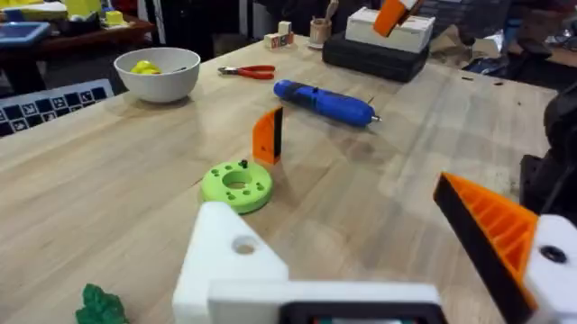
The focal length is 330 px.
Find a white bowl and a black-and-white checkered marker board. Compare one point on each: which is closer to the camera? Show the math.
White bowl: pixel (159, 88), depth ≈ 57.3 cm
Black-and-white checkered marker board: pixel (29, 109), depth ≈ 130.6 cm
Depths: 57.3 < 130.6
Answer: white bowl
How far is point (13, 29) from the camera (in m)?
1.205
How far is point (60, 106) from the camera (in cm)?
136.9
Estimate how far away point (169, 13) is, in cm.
250.0
